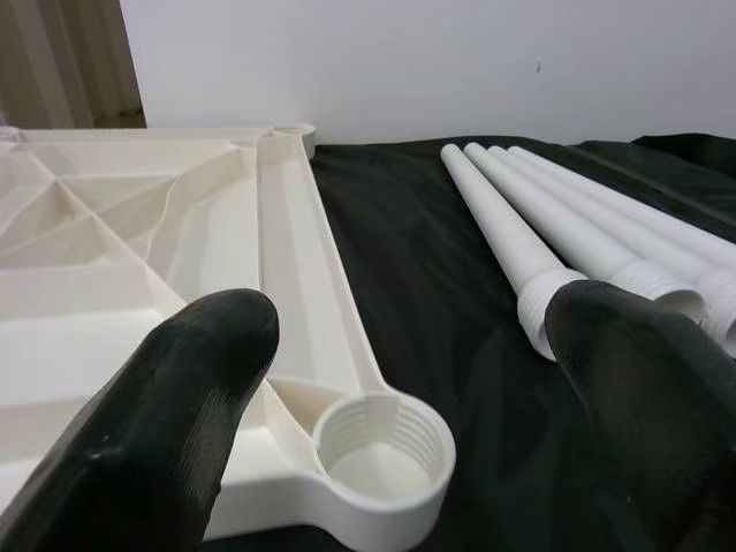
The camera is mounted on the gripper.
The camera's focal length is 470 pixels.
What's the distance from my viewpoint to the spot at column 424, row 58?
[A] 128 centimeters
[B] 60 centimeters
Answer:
[B] 60 centimeters
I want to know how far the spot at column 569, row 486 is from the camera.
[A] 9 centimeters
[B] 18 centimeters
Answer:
[B] 18 centimeters
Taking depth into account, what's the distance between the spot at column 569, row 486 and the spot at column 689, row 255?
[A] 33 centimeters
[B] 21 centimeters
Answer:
[B] 21 centimeters
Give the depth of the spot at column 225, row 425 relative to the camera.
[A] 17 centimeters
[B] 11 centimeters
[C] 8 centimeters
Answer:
[C] 8 centimeters
